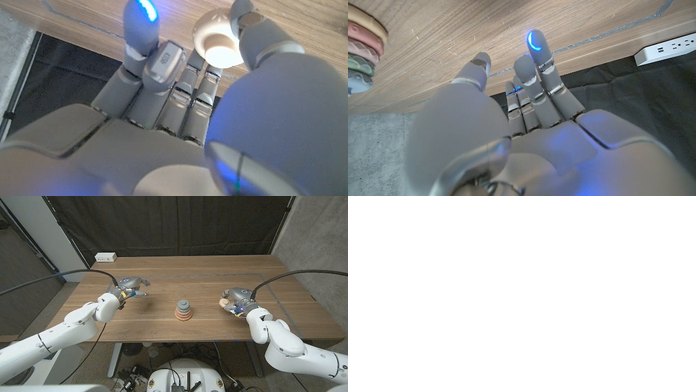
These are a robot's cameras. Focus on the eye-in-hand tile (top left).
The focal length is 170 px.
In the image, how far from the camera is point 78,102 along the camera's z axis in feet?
2.302

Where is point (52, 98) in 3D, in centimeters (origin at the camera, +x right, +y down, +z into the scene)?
(-48.3, 0.3, 69.4)

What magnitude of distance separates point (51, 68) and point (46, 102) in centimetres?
12.6

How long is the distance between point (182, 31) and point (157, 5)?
0.074 meters

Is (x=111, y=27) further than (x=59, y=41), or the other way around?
(x=59, y=41)

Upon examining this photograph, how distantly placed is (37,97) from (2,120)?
152 millimetres

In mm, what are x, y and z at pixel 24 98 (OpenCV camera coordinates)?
(-584, 3, 685)

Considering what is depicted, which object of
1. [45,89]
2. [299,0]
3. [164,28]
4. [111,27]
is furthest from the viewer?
[45,89]

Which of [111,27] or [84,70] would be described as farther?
[84,70]

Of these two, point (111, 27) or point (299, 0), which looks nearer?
point (299, 0)

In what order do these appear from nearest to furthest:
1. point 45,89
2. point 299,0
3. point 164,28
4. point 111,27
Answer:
point 299,0 < point 164,28 < point 111,27 < point 45,89

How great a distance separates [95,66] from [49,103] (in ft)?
0.729

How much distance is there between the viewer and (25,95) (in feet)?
2.250

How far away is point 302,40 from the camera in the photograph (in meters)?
0.251

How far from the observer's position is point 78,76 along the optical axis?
707 mm

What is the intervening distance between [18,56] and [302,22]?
0.881m

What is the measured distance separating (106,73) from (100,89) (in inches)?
2.49

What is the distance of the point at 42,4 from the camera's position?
41.1 centimetres

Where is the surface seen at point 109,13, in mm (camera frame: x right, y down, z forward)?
(-132, -163, 352)

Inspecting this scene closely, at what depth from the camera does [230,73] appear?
0.461 meters

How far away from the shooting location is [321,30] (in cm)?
22.3

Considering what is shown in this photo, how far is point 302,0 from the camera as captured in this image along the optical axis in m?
0.189

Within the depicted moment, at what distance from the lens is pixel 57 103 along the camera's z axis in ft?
2.279
